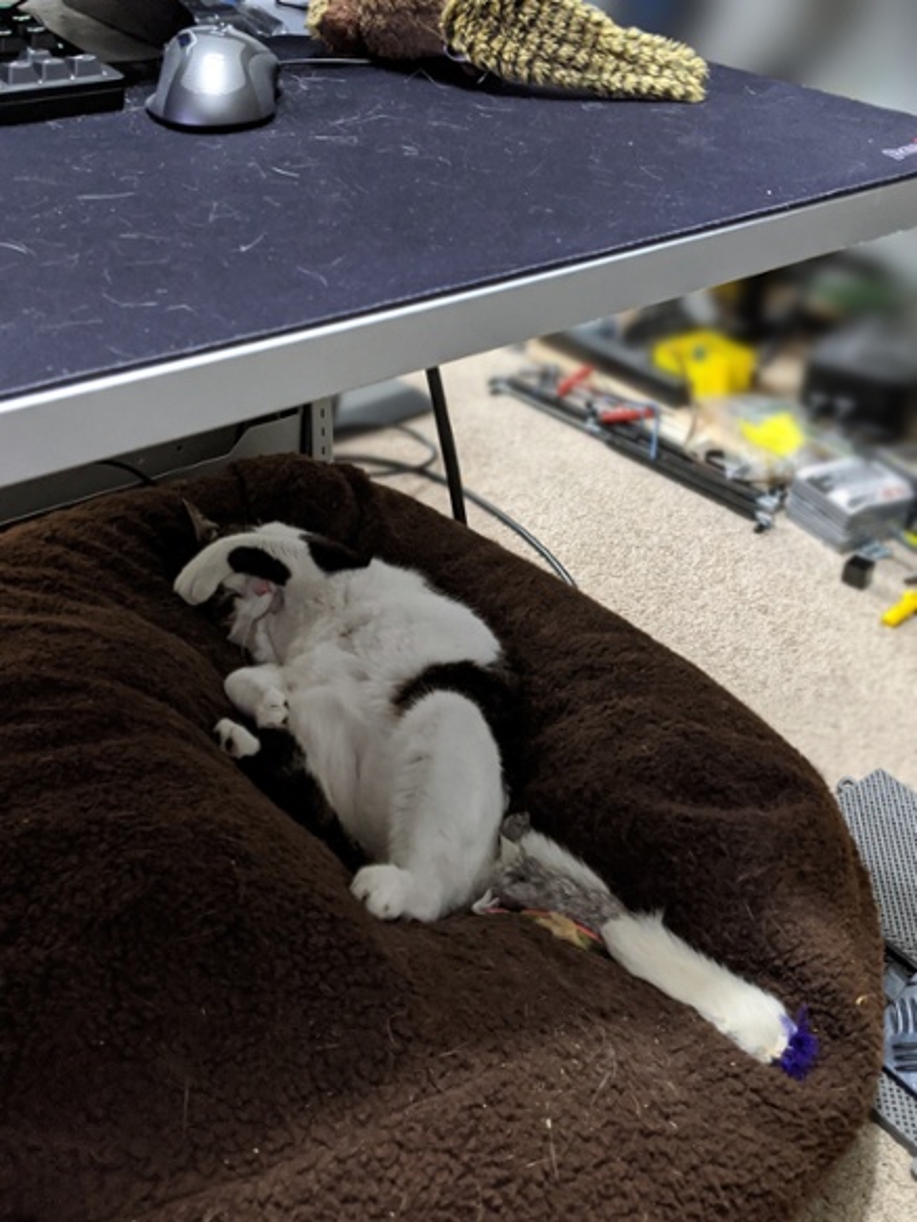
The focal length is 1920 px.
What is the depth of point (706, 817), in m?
1.281
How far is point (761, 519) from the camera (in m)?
1.848
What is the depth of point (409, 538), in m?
1.527
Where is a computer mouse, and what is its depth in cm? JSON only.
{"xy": [214, 80], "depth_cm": 108.9}
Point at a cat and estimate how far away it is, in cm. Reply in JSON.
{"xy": [421, 756], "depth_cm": 131.4}
